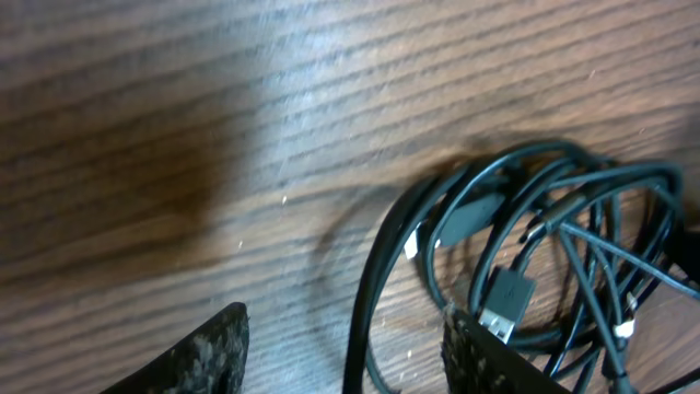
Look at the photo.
what depth is the surface at 77,288 at
Answer: 9.9 cm
For this photo, is the surface at 489,226 or the surface at 82,360 closer to the camera?
Answer: the surface at 82,360
So is the surface at 369,197 further from the camera than 30 cm, would you say? Reply YES or NO.
Answer: NO
What depth does the camera see the surface at 394,146 at?
Answer: 12.2 cm
At what distance from the camera does the surface at 176,327 appear?
Answer: 11.1 cm
what is distance of the surface at 392,197 to the camera
Answer: 12.7 cm
